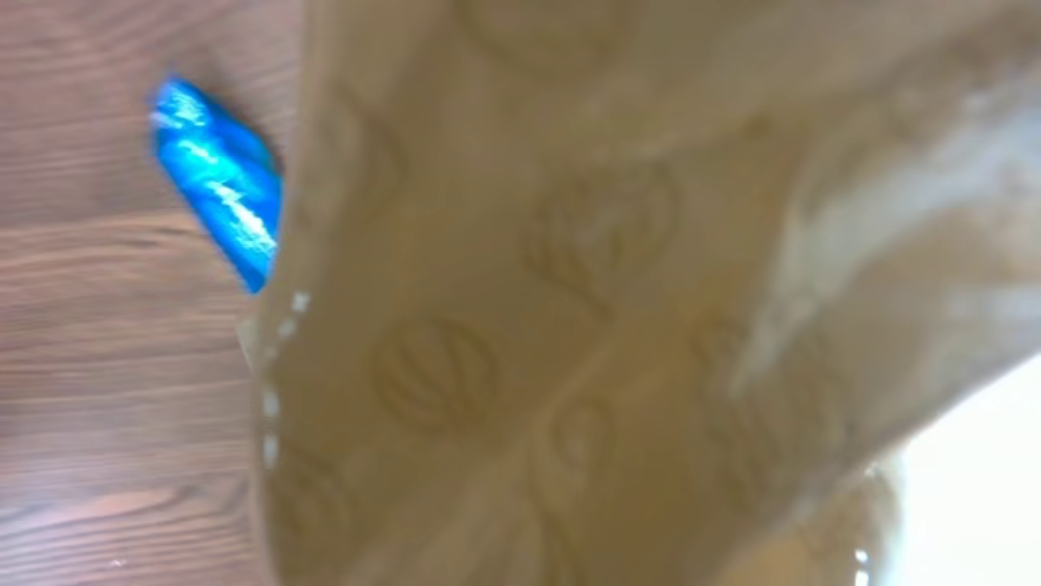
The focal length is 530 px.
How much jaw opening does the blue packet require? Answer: 41 millimeters
